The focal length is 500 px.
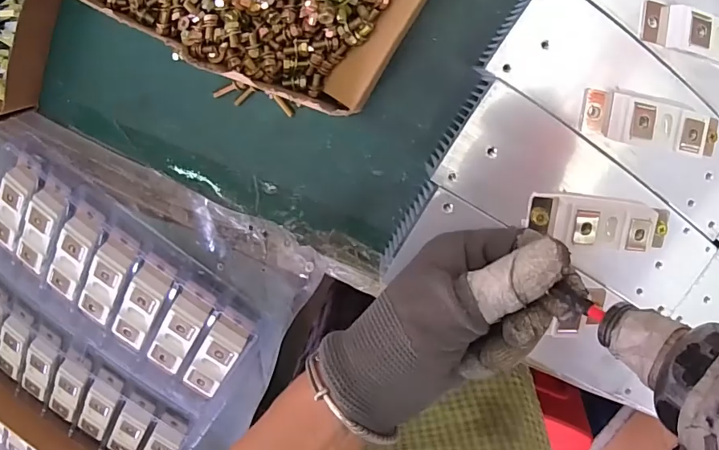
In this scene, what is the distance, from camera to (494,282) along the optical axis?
18.8 centimetres

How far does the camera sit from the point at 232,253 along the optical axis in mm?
341

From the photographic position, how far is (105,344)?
357mm

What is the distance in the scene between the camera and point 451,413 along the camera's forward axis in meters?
0.489

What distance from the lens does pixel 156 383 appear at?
36.0 centimetres

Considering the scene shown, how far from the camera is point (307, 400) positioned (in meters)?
0.215

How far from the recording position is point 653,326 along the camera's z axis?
0.436 feet

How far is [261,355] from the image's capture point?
0.358 metres

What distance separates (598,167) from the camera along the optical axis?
0.261 m
